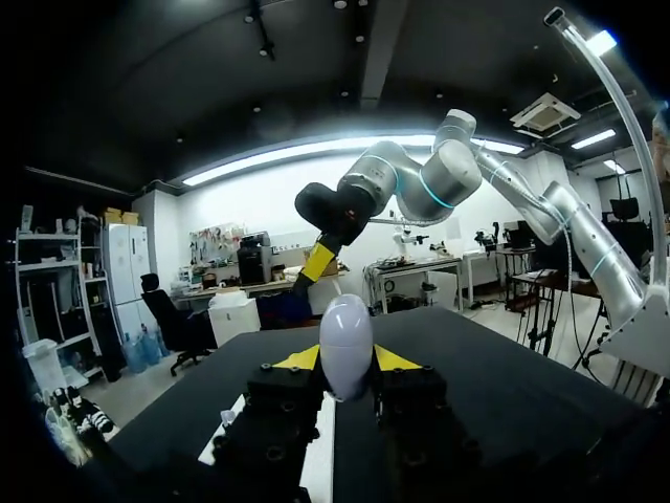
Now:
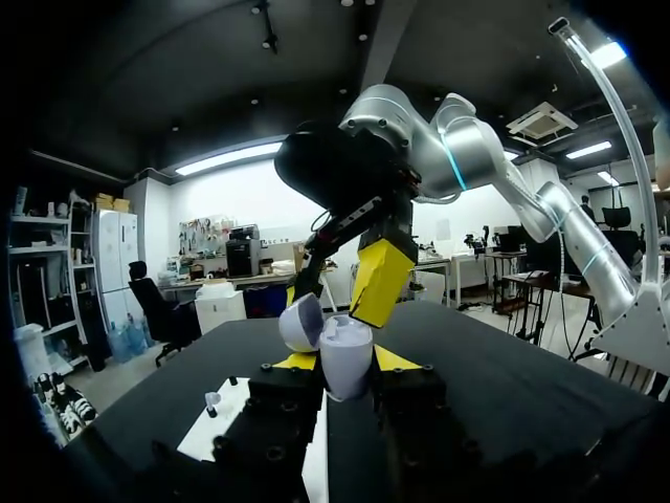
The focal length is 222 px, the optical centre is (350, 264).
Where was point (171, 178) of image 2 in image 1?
[178, 189]
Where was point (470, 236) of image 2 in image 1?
[480, 233]
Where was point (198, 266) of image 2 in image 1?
[210, 275]
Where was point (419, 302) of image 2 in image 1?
[427, 305]
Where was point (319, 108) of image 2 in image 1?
[323, 112]
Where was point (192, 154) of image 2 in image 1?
[198, 164]
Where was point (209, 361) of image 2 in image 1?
[225, 374]
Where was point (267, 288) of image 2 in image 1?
[280, 294]
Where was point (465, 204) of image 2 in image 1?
[474, 202]
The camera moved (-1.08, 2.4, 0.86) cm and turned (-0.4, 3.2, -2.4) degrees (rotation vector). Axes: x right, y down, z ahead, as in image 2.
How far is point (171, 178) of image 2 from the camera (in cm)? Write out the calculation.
In image 1: (178, 189)
Lens distortion: too large to triangulate
Estimated depth ≈ 276.5 cm
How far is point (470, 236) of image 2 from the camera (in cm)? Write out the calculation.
In image 1: (480, 233)
Lens distortion: too large to triangulate
Estimated depth ≈ 271.0 cm
